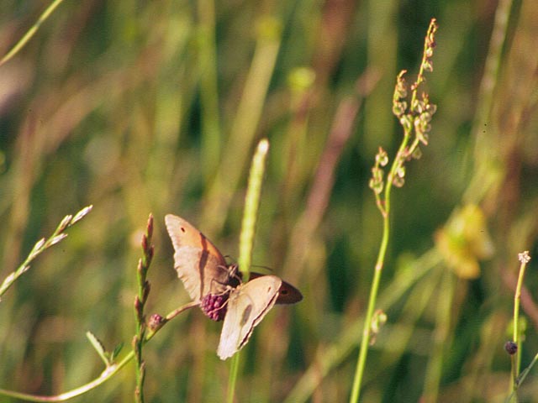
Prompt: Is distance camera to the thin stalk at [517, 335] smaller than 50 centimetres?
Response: yes

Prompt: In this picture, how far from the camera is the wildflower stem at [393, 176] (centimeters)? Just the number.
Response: 30.1

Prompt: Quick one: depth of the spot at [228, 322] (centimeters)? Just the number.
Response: 29.9

